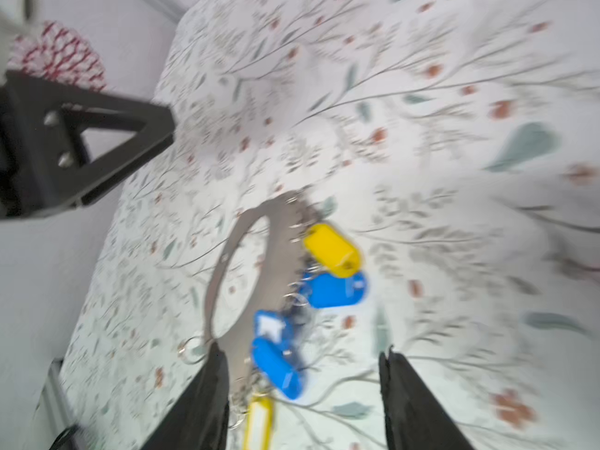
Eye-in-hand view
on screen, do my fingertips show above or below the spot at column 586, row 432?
Above
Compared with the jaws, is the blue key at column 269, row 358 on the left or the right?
Left
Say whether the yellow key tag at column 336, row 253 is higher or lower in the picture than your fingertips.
Higher
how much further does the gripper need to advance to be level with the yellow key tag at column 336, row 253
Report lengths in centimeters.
10.9 centimeters
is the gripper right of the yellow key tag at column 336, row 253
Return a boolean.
False
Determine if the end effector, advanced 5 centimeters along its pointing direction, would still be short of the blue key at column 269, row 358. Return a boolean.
True
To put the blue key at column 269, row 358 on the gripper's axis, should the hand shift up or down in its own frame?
Down
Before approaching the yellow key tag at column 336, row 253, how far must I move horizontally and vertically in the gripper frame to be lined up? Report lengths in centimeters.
2.2 centimeters to the right; 4.2 centimeters down
